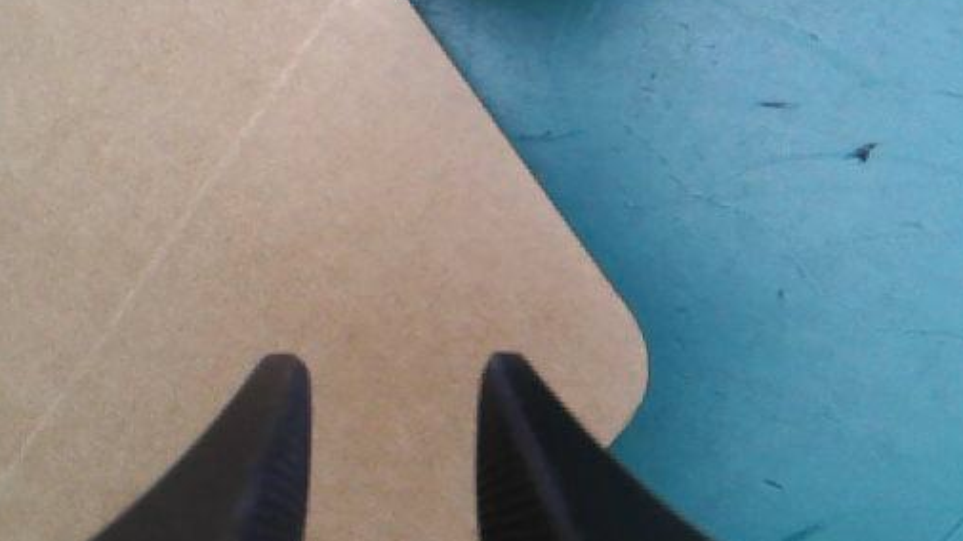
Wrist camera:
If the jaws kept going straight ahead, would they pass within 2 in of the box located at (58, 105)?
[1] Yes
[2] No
[2] No
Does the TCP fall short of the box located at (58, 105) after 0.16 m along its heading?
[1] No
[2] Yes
[1] No
